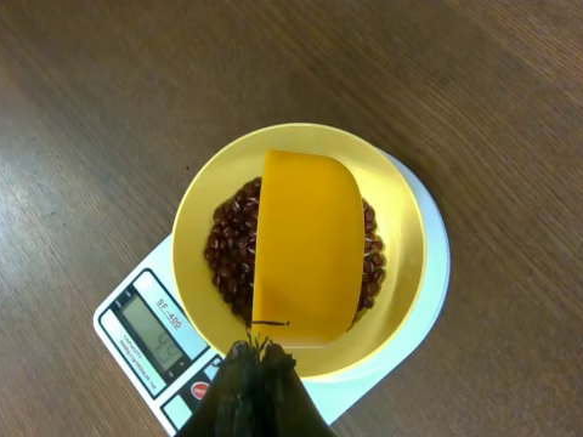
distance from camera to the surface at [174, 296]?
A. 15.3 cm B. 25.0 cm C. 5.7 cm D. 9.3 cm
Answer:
B.
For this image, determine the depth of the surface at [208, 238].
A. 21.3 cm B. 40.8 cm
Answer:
A.
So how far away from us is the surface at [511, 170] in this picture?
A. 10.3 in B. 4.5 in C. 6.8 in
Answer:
A.
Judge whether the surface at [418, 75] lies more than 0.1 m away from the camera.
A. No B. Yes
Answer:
B.
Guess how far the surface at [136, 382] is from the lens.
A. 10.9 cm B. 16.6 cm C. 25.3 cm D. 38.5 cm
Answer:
C.
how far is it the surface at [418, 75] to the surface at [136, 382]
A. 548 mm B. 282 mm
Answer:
B.
